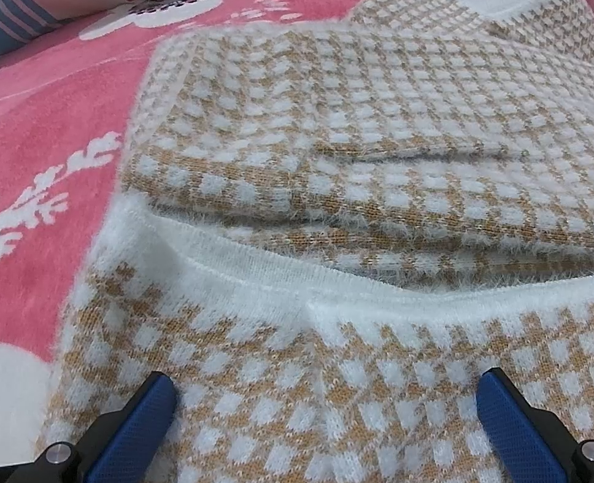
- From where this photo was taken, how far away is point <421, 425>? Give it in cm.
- 9.1 centimetres
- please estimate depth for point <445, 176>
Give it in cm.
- 12.9 centimetres
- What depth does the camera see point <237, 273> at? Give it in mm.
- 118 millimetres
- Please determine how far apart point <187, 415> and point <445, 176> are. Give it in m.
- 0.118 metres
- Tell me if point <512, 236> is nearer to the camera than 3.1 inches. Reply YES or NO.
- NO
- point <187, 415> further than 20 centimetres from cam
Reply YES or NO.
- NO
